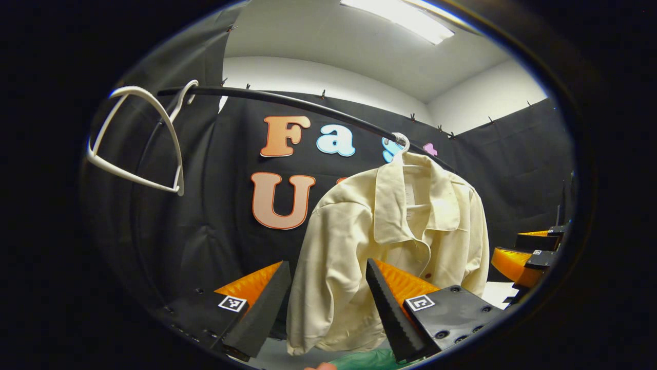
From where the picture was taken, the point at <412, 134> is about 43.5 in away.
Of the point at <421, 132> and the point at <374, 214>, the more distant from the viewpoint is the point at <421, 132>.
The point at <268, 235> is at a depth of 29.7 in.
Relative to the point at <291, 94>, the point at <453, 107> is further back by 20.3 in.
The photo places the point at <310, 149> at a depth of 35.8 in.
